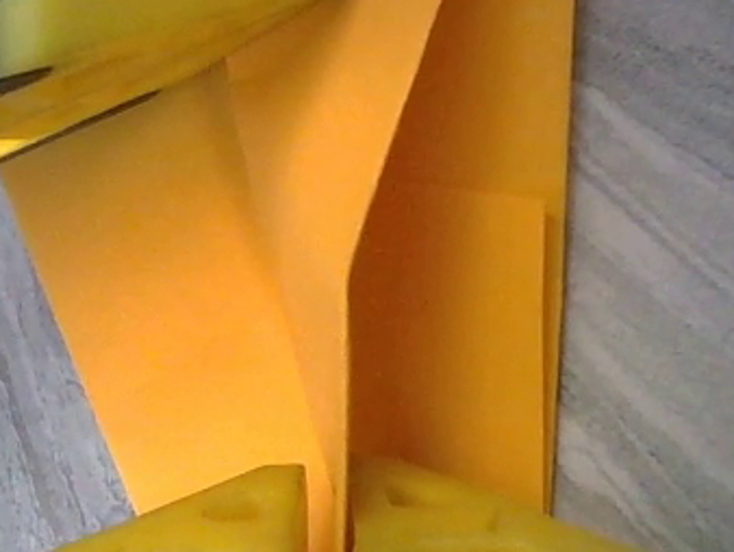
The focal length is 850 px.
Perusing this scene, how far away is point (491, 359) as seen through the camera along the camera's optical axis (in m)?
0.088

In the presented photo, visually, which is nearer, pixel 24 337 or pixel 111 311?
pixel 111 311

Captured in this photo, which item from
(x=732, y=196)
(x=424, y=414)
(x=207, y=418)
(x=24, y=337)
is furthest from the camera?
(x=24, y=337)

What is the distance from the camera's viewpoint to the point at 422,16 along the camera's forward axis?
0.086 metres

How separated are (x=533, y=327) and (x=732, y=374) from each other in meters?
0.018

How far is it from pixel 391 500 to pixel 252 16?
0.158 ft

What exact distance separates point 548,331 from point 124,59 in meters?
0.048

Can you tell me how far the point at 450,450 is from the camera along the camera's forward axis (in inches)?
3.63

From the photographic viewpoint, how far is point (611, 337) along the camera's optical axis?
0.082m

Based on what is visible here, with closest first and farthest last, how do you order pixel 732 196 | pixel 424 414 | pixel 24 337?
pixel 732 196, pixel 424 414, pixel 24 337

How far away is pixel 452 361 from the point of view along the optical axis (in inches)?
3.58

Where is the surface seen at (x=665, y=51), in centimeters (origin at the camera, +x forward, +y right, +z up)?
(7.5, 2.7, 2.0)

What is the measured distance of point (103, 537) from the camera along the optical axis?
0.075 metres

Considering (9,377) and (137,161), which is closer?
(137,161)

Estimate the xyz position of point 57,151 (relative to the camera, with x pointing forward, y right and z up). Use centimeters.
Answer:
(13.0, -4.9, 2.0)

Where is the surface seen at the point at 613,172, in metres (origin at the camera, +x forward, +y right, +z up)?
(0.080, 0.023, 0.010)

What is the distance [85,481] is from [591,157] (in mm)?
107

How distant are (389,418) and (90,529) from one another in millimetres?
77

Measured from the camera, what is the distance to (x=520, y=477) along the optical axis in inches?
3.45

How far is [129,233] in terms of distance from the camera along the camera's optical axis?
0.403 feet

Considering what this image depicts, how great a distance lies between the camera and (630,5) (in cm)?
7.7

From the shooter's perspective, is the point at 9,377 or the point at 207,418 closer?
the point at 207,418
